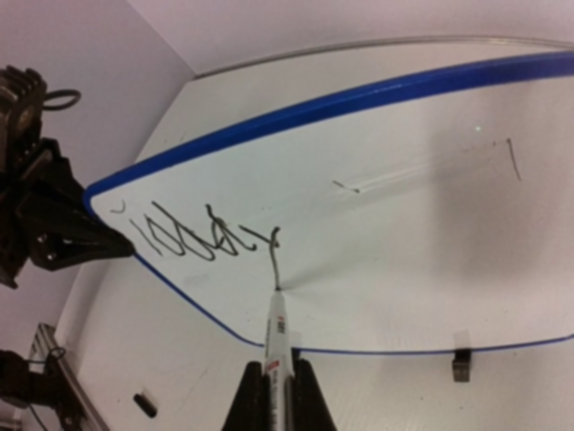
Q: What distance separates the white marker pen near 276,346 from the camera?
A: Approximately 10.9 cm
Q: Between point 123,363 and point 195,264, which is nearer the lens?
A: Point 195,264
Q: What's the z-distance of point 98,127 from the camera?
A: Approximately 60.2 cm
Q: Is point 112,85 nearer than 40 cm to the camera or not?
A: No
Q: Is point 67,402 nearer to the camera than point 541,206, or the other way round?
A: Point 541,206
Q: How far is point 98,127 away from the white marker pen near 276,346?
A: Approximately 69.1 cm
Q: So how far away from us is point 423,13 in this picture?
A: Approximately 37.6 cm
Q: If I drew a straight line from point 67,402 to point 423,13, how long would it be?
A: Approximately 88.2 cm
